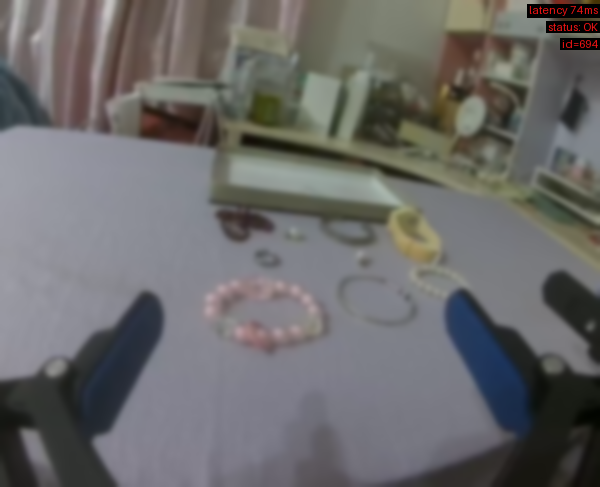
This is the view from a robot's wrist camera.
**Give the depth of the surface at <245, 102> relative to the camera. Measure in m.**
Roughly 0.906 meters.

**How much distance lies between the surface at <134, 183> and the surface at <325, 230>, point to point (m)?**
It's about 0.254 meters.

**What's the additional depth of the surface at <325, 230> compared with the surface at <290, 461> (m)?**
0.246 meters more distance.

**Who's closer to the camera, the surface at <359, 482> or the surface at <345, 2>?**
The surface at <359, 482>, by the look of it.

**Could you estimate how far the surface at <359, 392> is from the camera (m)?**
Close to 0.207 meters.

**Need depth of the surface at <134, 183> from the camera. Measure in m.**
I'd say 0.401 meters.

